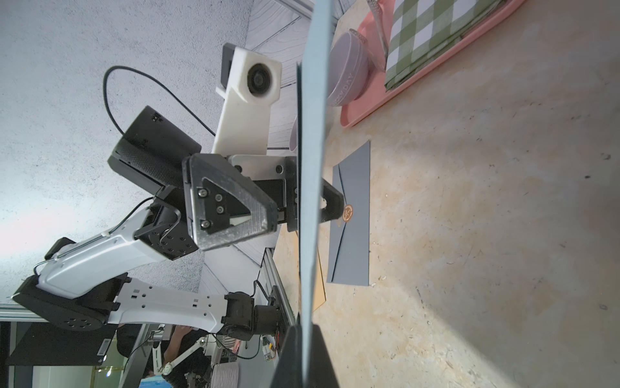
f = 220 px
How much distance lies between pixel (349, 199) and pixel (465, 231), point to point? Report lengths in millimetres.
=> My estimate is 192 mm.
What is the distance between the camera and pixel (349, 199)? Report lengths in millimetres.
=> The camera is 374 mm from pixel (349, 199).
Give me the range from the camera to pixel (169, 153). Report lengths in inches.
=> 8.0 in.
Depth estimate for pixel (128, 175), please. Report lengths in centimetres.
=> About 21.5 cm.
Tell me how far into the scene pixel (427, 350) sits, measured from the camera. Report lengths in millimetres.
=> 207 mm or so.
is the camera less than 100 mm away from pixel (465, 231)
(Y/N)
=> N
